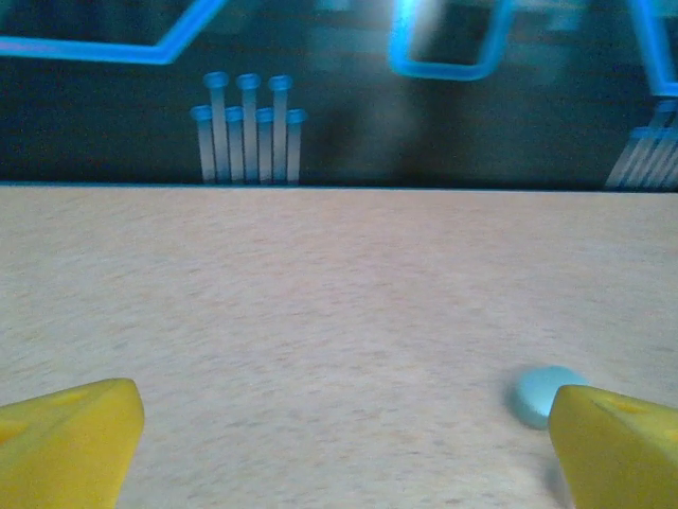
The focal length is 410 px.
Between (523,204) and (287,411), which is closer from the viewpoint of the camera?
(287,411)

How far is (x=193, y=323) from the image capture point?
0.355 meters

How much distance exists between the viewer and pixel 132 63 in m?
0.453

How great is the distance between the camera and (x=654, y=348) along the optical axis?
0.383 m

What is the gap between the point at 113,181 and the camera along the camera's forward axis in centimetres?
53.6

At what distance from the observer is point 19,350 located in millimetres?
318

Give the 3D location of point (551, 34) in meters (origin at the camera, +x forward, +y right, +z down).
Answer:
(0.493, 0.257, -0.265)

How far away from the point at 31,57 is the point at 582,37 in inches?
24.96

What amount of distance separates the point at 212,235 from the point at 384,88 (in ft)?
0.898

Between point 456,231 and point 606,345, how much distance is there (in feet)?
0.648

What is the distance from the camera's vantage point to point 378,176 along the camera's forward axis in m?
0.584

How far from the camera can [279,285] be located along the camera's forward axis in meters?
0.401

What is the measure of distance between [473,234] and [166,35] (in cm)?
41.3

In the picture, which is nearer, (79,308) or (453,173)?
(79,308)

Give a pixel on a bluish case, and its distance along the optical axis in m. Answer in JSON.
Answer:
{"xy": [545, 395], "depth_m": 0.302}

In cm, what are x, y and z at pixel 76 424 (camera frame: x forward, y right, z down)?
(7.0, -4.5, 2.9)

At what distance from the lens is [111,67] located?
45.3 cm
